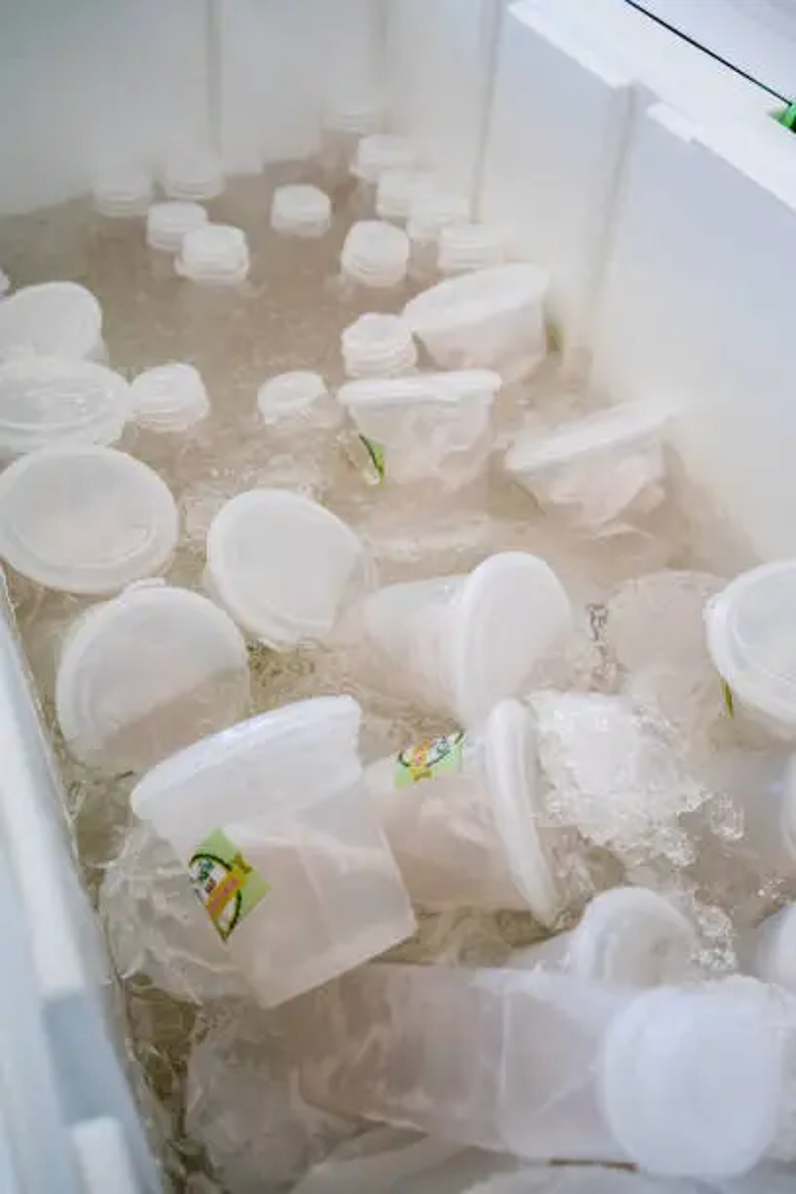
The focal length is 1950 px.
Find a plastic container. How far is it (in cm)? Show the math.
Pixel: (551, 1066)
Opposite edges: (305, 1034), (781, 1093)
Size in the image = sqrt((781 - 305)^2 + (1093 - 1034)^2) = 480 px
True size ≈ 18.4 cm
Depth = focal length * true size / size in the image = 1950 * 18.4 / 480 = 74.8 cm
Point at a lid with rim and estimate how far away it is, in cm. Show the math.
Pixel: (519, 808)
Opposite edges: (502, 703), (543, 923)
Size in the image = sqrt((543 - 502)^2 + (923 - 703)^2) = 224 px
True size ≈ 9.1 cm
Depth = focal length * true size / size in the image = 1950 * 9.1 / 224 = 79.2 cm
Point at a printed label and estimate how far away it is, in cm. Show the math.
Pixel: (225, 882)
Opposite edges: (211, 834), (238, 923)
Size in the image = sqrt((238 - 211)^2 + (923 - 834)^2) = 93 px
True size ≈ 3.7 cm
Depth = focal length * true size / size in the image = 1950 * 3.7 / 93 = 77.6 cm
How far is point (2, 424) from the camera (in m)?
0.991
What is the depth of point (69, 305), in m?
1.123
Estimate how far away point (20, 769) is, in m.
0.724
